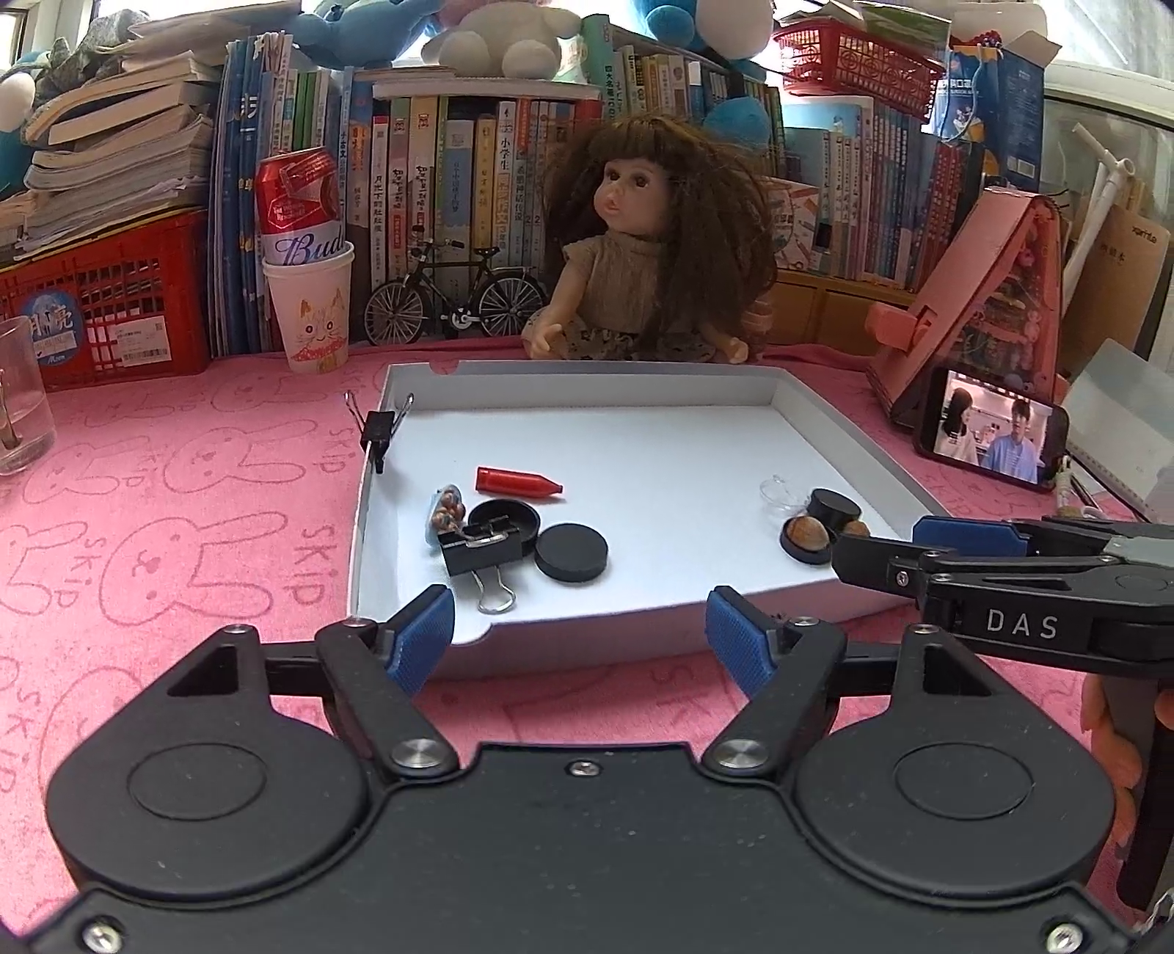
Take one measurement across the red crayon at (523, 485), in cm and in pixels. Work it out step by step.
Actual size ≈ 4.7 cm
Opposite edges: (474, 479), (562, 490)
Size in pixels = sqrt((562 - 474)^2 + (490 - 479)^2) = 89 px
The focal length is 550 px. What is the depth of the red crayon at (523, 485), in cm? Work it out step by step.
Depth = focal length * actual size / size in pixels = 550 * 4.7 / 89 = 29.0 cm
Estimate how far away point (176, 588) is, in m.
0.200
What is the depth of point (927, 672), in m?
0.081
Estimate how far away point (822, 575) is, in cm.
26.3
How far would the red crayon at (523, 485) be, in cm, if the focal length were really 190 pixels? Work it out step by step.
Depth = focal length * actual size / size in pixels = 190 * 4.7 / 89 = 10.0 cm
